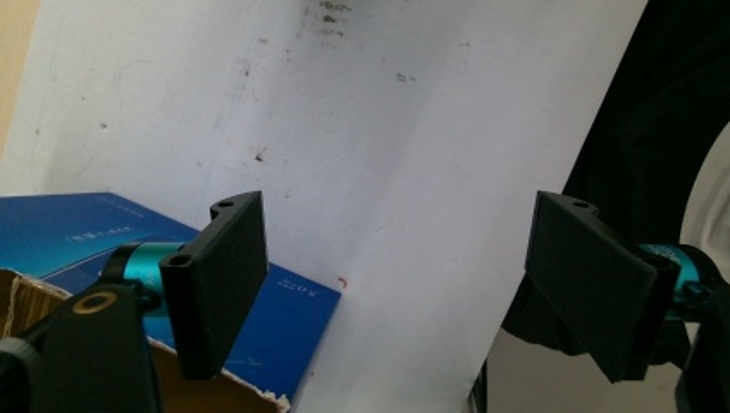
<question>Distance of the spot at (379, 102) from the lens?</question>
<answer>Roughly 32.4 centimeters.</answer>
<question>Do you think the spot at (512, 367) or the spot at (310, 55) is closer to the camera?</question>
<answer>The spot at (310, 55).</answer>
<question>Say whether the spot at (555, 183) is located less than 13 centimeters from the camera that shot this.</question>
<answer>No.</answer>
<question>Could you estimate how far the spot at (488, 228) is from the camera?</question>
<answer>Roughly 32.6 centimeters.</answer>
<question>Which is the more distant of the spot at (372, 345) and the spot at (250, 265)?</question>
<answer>The spot at (372, 345).</answer>
